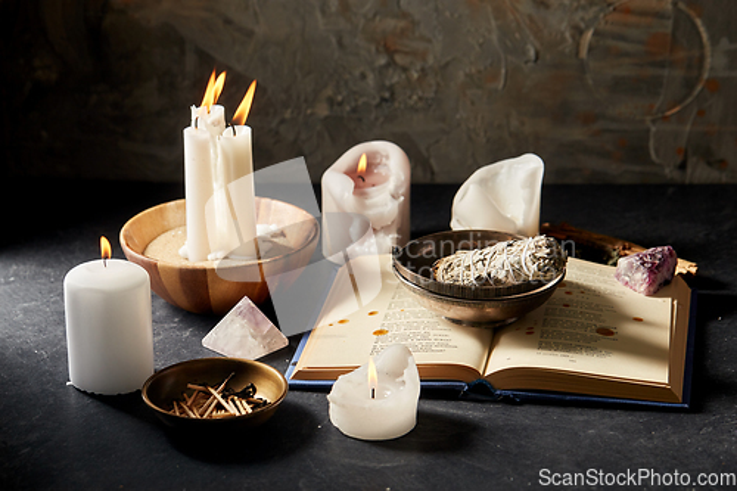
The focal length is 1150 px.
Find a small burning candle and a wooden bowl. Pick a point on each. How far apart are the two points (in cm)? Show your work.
Small burning candle: pixel (108, 325), depth: about 79.7 cm
Wooden bowl: pixel (218, 276), depth: about 88.4 cm
Offset across the image: about 7.2 cm
Depth offset = 88.4 - 79.7 = 8.7 cm
Total distance = sqrt(offset across the image^2 + depth offset^2) = sqrt(7.2^2 + 8.7^2) = 11.3 cm
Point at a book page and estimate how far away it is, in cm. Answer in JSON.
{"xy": [386, 329], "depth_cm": 87.7}
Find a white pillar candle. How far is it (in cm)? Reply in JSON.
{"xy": [201, 176], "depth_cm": 90.7}
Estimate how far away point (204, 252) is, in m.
0.922
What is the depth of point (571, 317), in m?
0.885
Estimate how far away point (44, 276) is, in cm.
101.1
